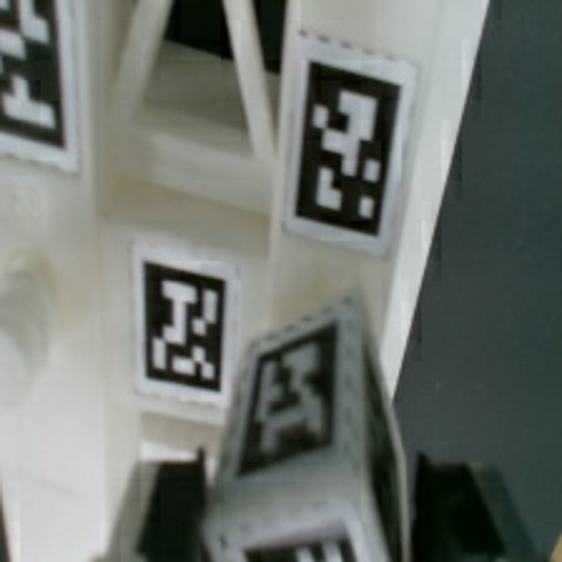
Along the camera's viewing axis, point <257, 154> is 10.2 cm out.
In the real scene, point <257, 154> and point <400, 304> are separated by 9.9 cm, point to point.
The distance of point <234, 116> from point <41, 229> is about 5.0 cm.
